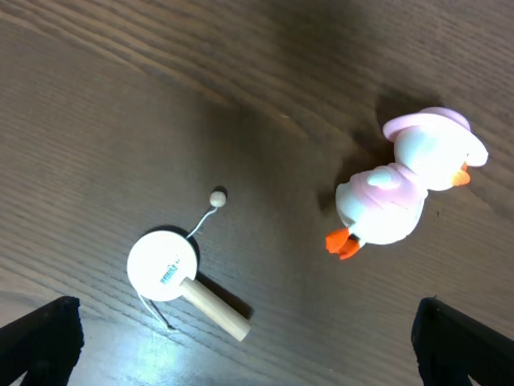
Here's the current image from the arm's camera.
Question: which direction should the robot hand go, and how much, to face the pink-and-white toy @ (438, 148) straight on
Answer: Right 12.6 centimetres / up 0.1 centimetres.

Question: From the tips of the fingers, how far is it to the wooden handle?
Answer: 16.0 centimetres.

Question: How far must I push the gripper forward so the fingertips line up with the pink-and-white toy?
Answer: 14.1 centimetres.

